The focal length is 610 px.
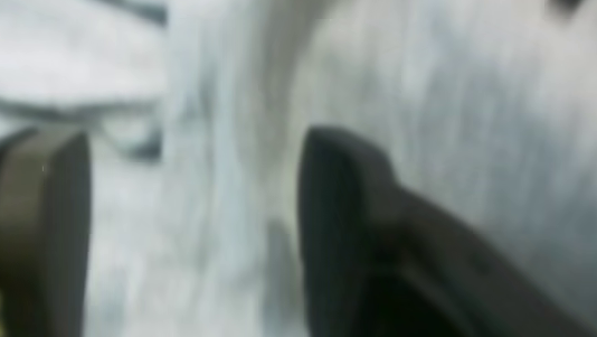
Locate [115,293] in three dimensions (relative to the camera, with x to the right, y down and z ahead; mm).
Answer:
(-63, 43, 202)

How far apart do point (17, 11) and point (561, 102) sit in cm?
20.0

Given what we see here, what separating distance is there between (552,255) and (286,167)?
69 millimetres

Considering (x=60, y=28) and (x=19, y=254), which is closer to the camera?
(x=19, y=254)

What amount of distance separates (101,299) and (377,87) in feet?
0.38

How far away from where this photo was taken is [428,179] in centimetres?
16.3

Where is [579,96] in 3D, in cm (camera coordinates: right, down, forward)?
(6.0, -1.5, 15.0)

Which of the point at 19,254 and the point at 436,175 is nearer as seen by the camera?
the point at 19,254

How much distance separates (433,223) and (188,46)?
127 mm

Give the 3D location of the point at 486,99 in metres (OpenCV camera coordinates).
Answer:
(0.043, -0.016, 0.158)

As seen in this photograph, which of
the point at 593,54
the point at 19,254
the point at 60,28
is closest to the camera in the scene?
the point at 19,254

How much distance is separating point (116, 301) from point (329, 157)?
0.13m

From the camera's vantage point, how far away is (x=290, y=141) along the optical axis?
0.18m

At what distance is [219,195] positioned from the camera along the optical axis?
0.608 ft

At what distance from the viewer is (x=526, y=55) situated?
155 mm

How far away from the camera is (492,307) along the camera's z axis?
72 mm

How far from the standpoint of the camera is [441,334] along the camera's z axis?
76 mm

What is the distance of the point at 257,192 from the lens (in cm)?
17.9

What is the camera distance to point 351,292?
0.295 feet

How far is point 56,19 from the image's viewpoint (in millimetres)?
228

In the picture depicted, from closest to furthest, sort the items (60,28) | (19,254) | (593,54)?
(19,254) < (593,54) < (60,28)

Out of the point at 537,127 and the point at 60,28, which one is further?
the point at 60,28

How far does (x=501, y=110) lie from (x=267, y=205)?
0.06 metres
